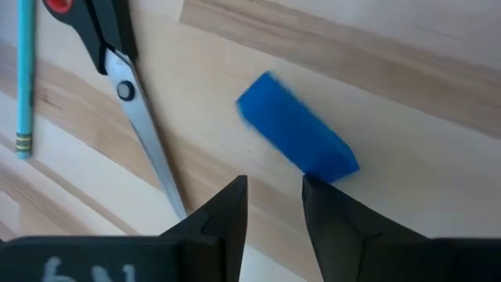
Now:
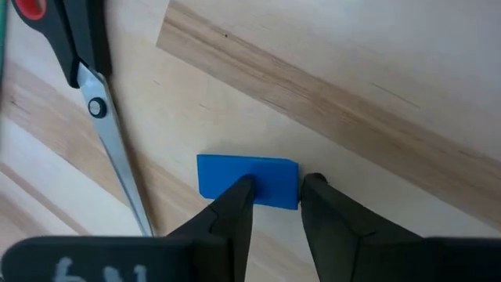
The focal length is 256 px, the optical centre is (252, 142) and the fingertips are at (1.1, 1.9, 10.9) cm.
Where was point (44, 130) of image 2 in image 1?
[74, 123]
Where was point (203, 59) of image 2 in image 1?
[227, 27]
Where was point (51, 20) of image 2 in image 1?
[77, 10]
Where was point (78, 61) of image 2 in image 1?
[105, 47]
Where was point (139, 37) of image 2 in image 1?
[163, 16]
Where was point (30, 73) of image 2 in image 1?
[61, 69]
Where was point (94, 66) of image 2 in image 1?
[121, 49]
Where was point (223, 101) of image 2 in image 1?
[251, 67]
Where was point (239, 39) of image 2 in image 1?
[261, 2]
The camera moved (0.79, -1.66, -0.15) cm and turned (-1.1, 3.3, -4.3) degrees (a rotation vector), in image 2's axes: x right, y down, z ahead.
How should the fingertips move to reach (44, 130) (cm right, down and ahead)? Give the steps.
In image 1: (74, 123)
Lens distortion: small
Without the rotation = (74, 123) rotated by (1.1, -3.3, 4.3) degrees = (53, 103)
Disparity in y = 103 - 130 = -27 px
Pixels from centre = 103 - 142 = -39 px
Depth = (focal length * move down - pixels from centre * move ahead) / disparity = (256 * (-1.66) - (-39) * (-0.15)) / (-27) = (-424.96 - 5.85) / (-27) = -430.81 / (-27) = 16.0 cm
Right of the camera ≈ -13.2 cm
Down from the camera ≈ -0.8 cm
From the fingertips = (right, down, depth) - fingertips = (-13.2, -0.8, 16.0) - (1.1, 1.9, 10.9) = (-14.3, -2.7, 5.1) cm
Would closing now pinch that exact spot? no
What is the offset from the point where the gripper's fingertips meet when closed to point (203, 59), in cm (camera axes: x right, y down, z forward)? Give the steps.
In image 1: (227, 27)
Lens distortion: small
Without the rotation = (227, 27) rotated by (1.1, -3.3, 4.3) degrees = (221, 18)
Disparity in y = 18 - 59 = -41 px
Pixels from centre = 18 - 142 = -124 px
Depth = (focal length * move down - pixels from centre * move ahead) / disparity = (256 * (-1.66) - (-124) * (-0.15)) / (-41) = (-424.96 - 18.6) / (-41) = -443.56 / (-41) = 10.8 cm
Right of the camera = (x - centre x) * depth / focal length = (203 - 252) * 10.8 / 256 = -2.1 cm
Down from the camera = (y - centre y) * depth / focal length = (59 - 142) * 10.8 / 256 = -3.5 cm
From the fingertips = (right, down, depth) - fingertips = (-2.1, -3.5, 10.8) - (1.1, 1.9, 10.9) = (-3.2, -5.4, -0.1) cm
Would closing now pinch that exact spot? no
